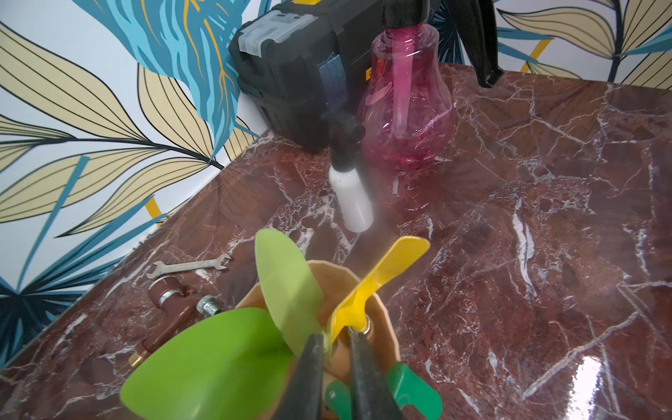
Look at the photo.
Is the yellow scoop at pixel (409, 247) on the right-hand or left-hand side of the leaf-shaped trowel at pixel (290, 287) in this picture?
Right.
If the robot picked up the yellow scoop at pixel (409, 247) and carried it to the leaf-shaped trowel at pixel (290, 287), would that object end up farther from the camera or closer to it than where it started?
Farther.
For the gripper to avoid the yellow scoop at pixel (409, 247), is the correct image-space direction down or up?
Down.
